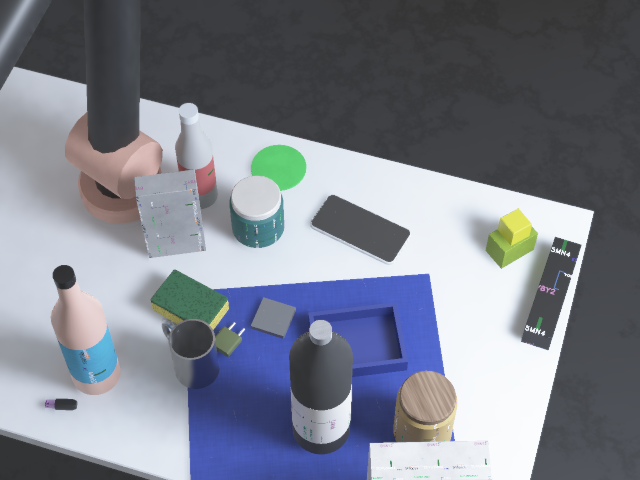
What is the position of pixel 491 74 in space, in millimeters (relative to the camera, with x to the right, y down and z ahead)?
(423, -408, 3125)

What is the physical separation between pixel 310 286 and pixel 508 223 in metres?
0.337

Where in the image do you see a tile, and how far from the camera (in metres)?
[273, 318], 2.032 metres

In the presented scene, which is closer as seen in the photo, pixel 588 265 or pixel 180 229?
pixel 180 229

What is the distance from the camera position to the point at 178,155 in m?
2.052

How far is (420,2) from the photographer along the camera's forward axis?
3256 mm

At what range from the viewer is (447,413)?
5.944 ft

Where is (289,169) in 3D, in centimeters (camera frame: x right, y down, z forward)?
(-5.3, -12.3, 220.2)

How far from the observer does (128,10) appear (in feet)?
6.013

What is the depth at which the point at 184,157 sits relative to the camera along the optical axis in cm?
204.5

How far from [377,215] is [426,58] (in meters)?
1.102

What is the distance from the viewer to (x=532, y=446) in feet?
6.315

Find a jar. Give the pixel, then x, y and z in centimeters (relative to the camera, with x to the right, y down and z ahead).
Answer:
(257, 212), at (-10.1, -4.4, 204.2)

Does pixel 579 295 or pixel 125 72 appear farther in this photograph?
pixel 579 295

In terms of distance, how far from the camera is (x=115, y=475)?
2558mm

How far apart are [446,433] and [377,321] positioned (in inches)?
9.93

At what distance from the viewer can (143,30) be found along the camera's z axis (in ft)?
10.520

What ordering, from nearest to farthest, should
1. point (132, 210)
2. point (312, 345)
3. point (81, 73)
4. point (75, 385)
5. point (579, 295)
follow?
point (312, 345) < point (75, 385) < point (132, 210) < point (579, 295) < point (81, 73)

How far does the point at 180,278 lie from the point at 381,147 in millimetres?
1067
